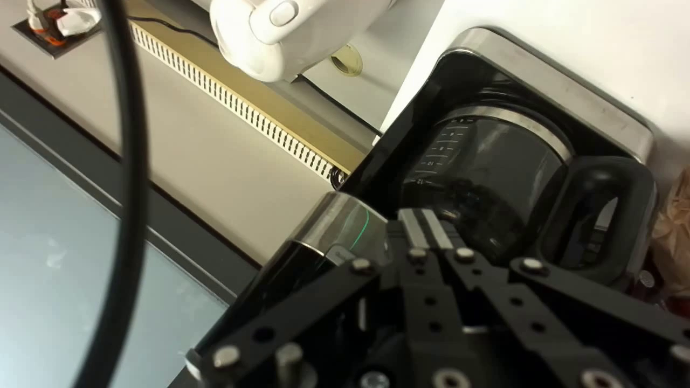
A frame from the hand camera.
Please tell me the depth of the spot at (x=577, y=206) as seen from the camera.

0.330 m

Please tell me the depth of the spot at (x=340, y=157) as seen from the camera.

0.693 m

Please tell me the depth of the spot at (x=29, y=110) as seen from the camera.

0.678 m

